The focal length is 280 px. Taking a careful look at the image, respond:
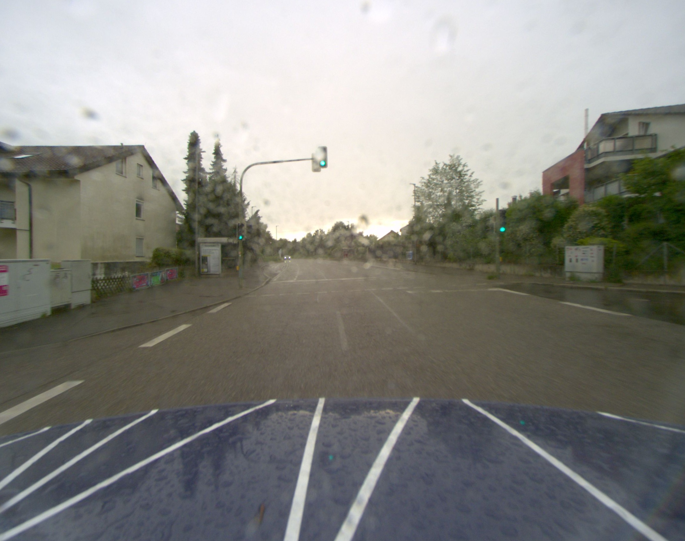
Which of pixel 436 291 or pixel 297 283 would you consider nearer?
pixel 436 291

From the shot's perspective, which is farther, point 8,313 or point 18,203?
point 18,203

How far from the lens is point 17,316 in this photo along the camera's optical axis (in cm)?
616

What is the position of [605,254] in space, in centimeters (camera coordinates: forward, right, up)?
(1198, 1043, 67)

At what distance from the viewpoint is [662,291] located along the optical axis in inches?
384

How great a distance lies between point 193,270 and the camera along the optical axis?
17742 mm

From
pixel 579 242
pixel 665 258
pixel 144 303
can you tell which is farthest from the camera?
pixel 579 242

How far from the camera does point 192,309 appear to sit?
28.7 ft

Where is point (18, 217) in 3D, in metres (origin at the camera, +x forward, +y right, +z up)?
(13.30, -17.00, 2.78)

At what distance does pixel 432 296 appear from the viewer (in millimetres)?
10192

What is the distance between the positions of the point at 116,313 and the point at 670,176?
2047cm

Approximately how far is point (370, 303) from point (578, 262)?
962 cm

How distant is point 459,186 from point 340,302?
22.7 m

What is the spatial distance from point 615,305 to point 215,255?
20.1m

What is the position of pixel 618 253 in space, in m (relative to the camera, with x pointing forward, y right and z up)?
(11.89, 10.86, 0.71)

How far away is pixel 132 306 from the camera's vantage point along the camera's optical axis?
901 centimetres

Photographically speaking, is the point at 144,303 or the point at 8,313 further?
the point at 144,303

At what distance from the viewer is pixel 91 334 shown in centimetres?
620

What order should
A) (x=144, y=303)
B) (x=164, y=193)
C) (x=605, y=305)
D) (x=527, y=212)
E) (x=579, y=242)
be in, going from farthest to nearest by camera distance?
(x=164, y=193)
(x=527, y=212)
(x=579, y=242)
(x=605, y=305)
(x=144, y=303)

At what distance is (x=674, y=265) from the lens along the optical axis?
36.5ft

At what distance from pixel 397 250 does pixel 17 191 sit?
3479 centimetres

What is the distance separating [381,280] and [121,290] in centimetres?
1212

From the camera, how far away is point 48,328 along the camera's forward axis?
20.9ft
